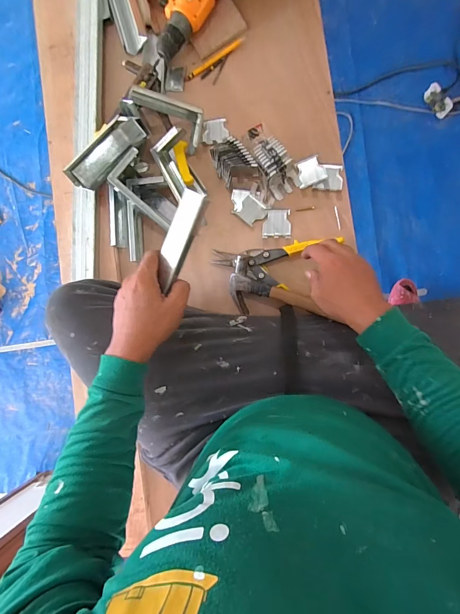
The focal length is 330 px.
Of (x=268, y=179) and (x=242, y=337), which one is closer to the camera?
(x=242, y=337)

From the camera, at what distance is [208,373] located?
498mm

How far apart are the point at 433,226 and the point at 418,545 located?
4.293 ft

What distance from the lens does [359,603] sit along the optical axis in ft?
0.600

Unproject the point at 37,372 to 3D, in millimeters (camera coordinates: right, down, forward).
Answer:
(-857, 292, 1441)

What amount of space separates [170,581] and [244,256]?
0.487 metres

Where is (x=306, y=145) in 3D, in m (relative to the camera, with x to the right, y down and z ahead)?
(0.146, -0.307, 0.639)

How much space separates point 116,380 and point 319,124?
1.918 ft

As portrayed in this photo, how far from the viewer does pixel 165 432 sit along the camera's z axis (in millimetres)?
491

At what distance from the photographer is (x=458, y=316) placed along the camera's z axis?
59.4 centimetres

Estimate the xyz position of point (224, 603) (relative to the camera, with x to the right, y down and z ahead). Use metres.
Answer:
(-0.003, 0.160, 0.178)

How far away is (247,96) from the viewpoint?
2.163 ft

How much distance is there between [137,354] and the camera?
0.381 m

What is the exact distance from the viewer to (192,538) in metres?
0.219

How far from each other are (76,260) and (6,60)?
156.6cm

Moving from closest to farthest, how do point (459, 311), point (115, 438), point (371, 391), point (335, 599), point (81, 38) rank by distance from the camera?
point (335, 599) → point (115, 438) → point (371, 391) → point (459, 311) → point (81, 38)

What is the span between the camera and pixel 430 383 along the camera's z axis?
38.6 centimetres

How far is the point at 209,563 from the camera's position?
19.9 cm

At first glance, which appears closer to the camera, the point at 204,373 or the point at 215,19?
the point at 204,373

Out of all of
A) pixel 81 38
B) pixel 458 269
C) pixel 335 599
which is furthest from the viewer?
pixel 458 269

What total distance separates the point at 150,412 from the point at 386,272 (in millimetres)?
1099

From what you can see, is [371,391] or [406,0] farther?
[406,0]

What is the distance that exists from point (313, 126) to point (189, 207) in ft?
1.258
